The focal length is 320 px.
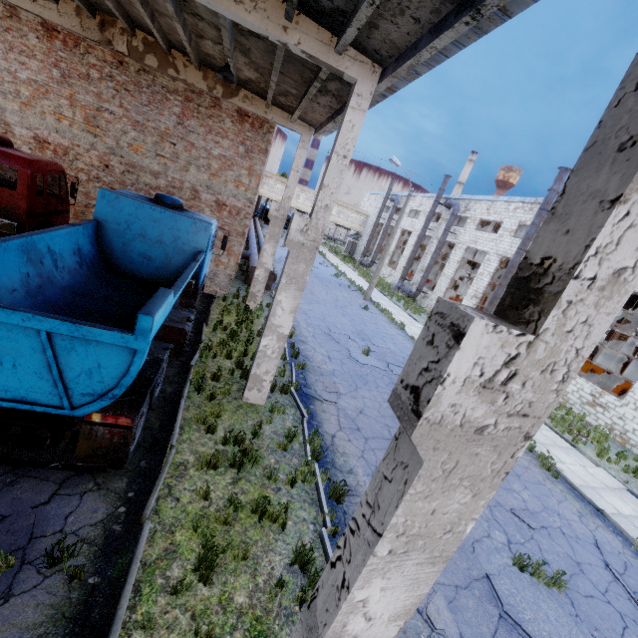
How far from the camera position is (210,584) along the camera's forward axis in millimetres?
4379

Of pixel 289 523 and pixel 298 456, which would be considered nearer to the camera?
pixel 289 523

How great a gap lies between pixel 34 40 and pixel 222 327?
11261 mm

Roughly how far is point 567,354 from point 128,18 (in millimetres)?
14270

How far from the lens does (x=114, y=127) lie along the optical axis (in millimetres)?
11828

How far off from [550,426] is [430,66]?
14.9m

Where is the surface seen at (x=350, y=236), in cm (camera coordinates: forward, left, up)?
(5484, -540, 1414)

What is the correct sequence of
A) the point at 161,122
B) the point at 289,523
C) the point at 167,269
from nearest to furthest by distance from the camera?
the point at 289,523 < the point at 167,269 < the point at 161,122

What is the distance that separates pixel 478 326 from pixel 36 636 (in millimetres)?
5397

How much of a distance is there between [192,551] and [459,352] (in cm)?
522

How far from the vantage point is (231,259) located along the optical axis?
47.4ft

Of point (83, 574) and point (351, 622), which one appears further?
point (83, 574)

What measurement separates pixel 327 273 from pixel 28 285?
2687 centimetres

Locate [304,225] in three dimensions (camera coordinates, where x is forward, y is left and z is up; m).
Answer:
(6.96, 0.32, 2.03)

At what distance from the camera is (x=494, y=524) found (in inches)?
290

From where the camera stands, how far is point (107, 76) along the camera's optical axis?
11250mm

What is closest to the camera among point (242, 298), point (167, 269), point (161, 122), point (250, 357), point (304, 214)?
point (167, 269)

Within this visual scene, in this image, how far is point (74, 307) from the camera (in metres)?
6.23

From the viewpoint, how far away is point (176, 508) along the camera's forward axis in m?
5.17

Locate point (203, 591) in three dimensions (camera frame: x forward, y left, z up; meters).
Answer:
(4.28, 1.54, -3.66)

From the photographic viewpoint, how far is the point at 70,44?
10758 mm

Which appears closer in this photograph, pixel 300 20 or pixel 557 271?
pixel 557 271

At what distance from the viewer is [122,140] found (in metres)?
12.0
